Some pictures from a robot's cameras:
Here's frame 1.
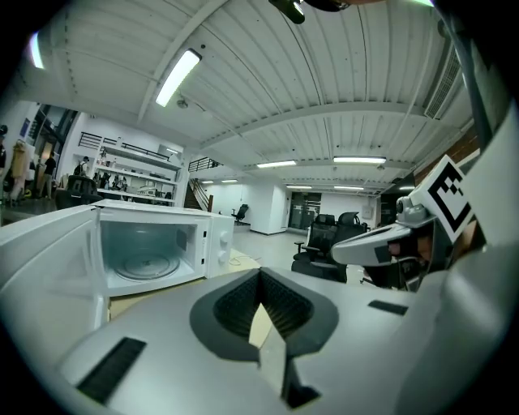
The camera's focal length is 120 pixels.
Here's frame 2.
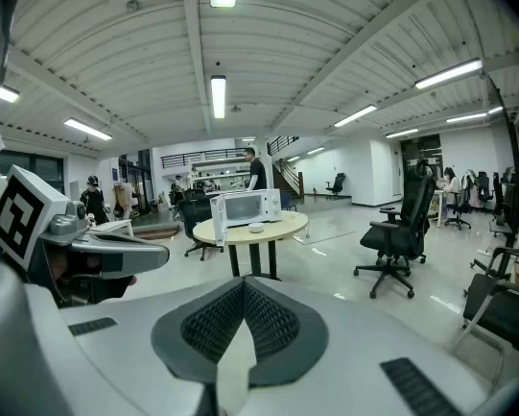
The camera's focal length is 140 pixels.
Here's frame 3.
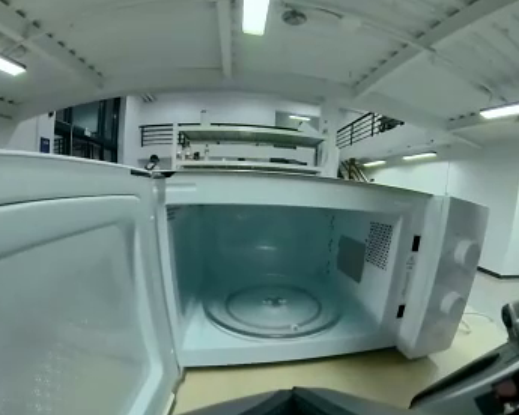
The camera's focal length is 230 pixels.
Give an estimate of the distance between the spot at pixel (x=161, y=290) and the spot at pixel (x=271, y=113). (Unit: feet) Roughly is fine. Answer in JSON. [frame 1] {"estimate_ft": 9}
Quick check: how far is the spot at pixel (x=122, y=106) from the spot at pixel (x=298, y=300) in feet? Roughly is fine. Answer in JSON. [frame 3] {"estimate_ft": 22}
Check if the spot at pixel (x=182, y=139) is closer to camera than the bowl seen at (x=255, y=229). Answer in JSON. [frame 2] {"estimate": false}
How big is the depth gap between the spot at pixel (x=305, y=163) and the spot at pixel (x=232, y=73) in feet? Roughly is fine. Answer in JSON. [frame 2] {"estimate_ft": 15}
